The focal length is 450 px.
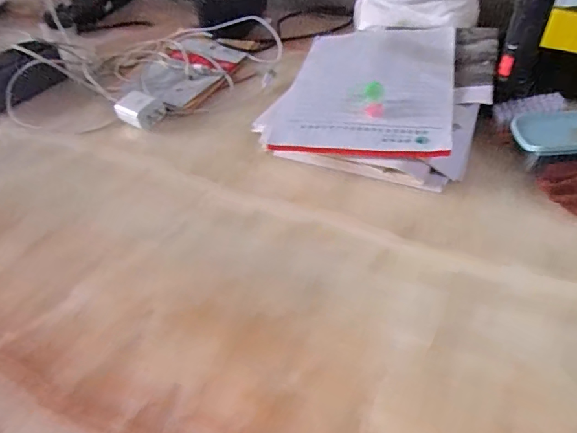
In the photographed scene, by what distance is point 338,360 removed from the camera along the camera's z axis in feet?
1.097

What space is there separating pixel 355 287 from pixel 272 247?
0.300ft

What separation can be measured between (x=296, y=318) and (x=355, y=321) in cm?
4.9

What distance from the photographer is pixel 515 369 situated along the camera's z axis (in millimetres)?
313

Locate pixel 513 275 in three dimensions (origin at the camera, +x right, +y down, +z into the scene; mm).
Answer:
(193, 51, 375)

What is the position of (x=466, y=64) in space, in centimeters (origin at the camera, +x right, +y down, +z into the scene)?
(21.6, -18.2, 55.8)

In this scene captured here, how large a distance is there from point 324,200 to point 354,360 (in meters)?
0.191

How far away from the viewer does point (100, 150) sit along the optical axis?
57.5 centimetres

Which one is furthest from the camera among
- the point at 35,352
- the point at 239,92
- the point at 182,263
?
the point at 239,92

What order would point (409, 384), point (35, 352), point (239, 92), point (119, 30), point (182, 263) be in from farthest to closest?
point (119, 30) > point (239, 92) > point (182, 263) > point (35, 352) > point (409, 384)

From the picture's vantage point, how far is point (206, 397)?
1.060 ft

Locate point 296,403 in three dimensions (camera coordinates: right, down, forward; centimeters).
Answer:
(0.6, 13.5, 31.2)

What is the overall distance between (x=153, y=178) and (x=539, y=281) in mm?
406

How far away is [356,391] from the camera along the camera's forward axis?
0.315 meters

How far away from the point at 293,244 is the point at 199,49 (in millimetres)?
415

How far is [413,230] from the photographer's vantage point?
42.9 cm

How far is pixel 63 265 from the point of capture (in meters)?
0.427

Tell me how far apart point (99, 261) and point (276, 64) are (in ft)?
1.316

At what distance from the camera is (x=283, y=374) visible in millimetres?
330

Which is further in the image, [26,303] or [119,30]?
[119,30]

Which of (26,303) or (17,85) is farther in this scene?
(17,85)

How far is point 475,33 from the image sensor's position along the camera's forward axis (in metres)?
0.605
